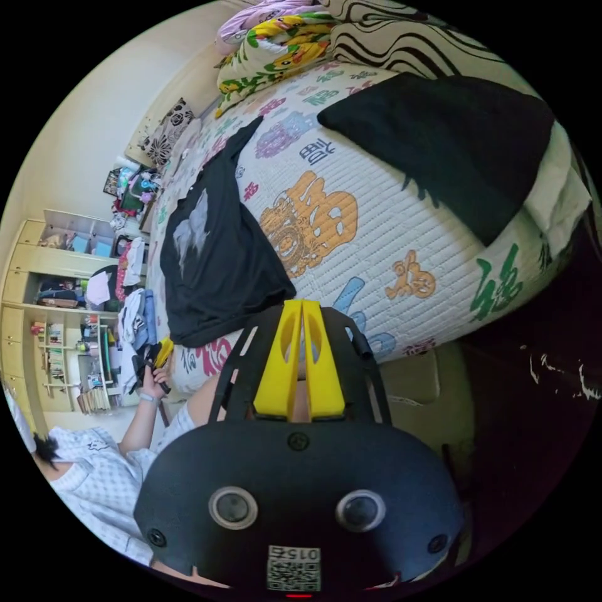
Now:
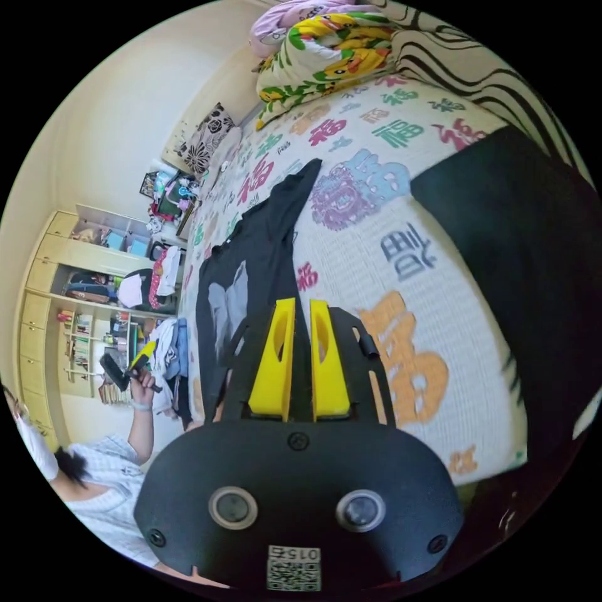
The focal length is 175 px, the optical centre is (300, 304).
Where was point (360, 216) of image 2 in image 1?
[287, 145]
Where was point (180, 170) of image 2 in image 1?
[142, 165]
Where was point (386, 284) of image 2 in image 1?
[303, 170]
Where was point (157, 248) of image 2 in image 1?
[121, 242]
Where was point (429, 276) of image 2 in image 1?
[330, 157]
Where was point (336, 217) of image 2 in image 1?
[271, 150]
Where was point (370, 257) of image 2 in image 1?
[292, 161]
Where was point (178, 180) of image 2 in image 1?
[140, 174]
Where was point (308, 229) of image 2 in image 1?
[252, 163]
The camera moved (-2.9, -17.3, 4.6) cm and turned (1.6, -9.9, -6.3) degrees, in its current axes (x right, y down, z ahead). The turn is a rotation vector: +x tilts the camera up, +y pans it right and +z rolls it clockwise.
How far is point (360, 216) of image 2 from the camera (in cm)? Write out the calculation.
Same point in image 1: (287, 145)
Lens distortion: too large to triangulate
Depth: about 21.1 cm
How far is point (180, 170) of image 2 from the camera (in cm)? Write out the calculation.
Same point in image 1: (142, 165)
Lens distortion: too large to triangulate
Depth: about 115.0 cm
